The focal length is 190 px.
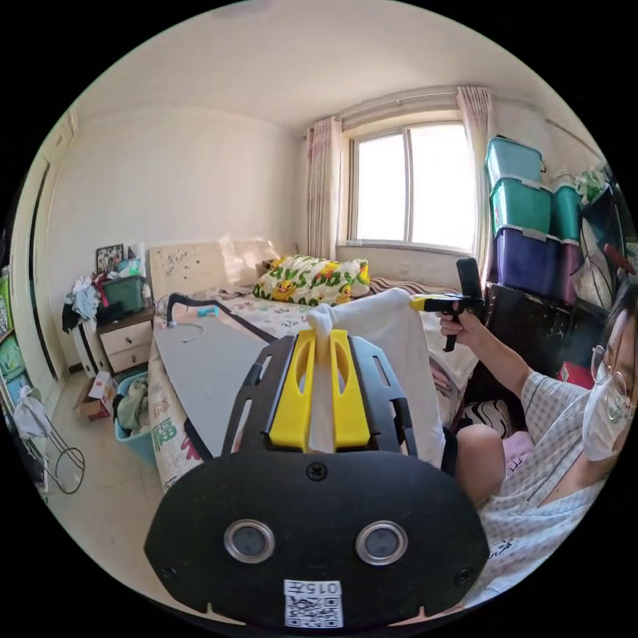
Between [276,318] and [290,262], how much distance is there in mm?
858

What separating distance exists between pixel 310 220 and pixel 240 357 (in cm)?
229.2

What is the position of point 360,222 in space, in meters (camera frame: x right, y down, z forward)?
(0.555, -1.415, 2.349)

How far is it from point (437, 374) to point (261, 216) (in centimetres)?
282.9

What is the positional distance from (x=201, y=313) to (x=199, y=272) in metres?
0.897

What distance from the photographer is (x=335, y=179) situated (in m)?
2.022

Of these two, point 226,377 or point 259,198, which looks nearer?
point 226,377

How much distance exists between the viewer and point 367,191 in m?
2.112

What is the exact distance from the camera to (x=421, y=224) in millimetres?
1807

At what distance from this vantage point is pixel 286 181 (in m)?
2.429

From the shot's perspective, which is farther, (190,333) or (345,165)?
(345,165)

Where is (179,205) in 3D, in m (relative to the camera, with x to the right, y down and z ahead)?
(-1.698, -1.422, 1.567)

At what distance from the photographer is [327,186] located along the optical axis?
2063 mm

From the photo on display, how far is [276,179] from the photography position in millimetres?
2314

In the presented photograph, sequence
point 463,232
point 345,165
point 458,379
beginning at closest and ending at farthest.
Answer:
point 458,379 < point 463,232 < point 345,165

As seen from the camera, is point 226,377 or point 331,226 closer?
point 226,377

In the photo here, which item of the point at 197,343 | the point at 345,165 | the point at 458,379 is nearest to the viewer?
the point at 458,379

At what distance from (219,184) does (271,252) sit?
4.139 ft

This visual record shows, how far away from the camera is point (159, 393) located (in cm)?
55.1

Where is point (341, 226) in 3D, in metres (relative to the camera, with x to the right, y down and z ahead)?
(0.292, -1.341, 2.358)

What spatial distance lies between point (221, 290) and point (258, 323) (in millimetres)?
966

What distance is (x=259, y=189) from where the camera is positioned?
2.214 meters

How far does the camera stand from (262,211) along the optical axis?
2.375m
